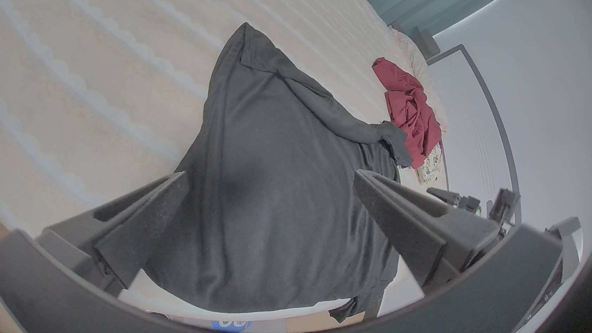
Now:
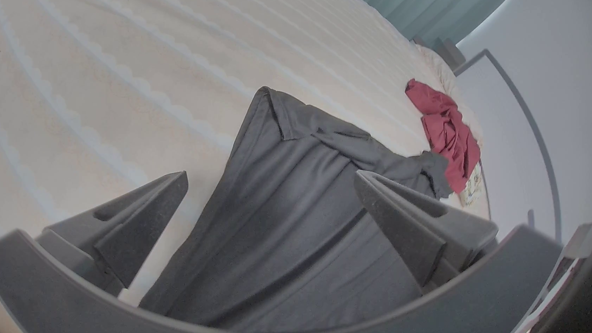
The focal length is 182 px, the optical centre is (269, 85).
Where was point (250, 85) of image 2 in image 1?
[214, 34]
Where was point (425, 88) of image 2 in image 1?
[393, 67]
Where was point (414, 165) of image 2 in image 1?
[374, 132]
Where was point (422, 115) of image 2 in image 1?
[386, 90]
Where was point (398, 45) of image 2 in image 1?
[374, 25]
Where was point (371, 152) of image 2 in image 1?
[332, 111]
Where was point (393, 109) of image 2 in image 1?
[357, 79]
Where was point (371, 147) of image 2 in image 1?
[332, 106]
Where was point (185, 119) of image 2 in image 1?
[147, 56]
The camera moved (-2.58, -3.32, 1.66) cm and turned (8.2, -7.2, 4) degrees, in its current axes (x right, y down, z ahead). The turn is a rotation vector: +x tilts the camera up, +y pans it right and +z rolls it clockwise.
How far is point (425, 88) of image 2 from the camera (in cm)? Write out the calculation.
Same point in image 1: (393, 67)
Lens distortion: too large to triangulate
Estimated depth ≈ 56.9 cm
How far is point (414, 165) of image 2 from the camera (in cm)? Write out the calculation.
Same point in image 1: (374, 132)
Lens distortion: too large to triangulate
Estimated depth ≈ 28.6 cm
